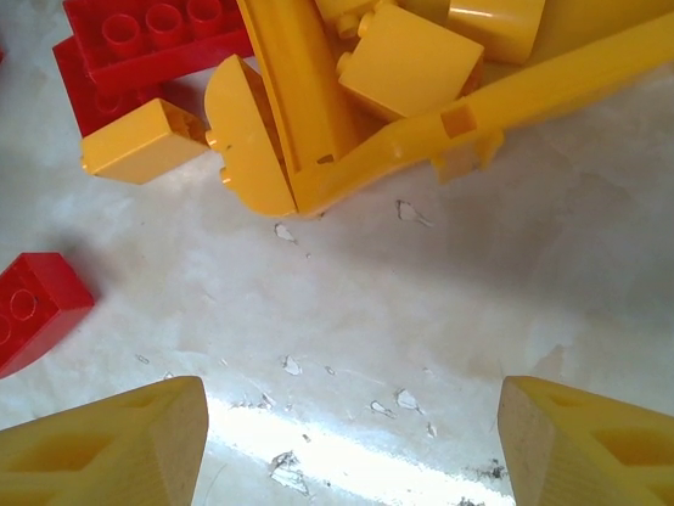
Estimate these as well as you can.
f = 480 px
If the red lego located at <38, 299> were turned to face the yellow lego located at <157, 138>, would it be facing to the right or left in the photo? right
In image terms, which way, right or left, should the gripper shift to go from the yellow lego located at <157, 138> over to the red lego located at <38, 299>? left
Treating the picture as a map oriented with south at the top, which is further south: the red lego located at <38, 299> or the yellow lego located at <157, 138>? the yellow lego
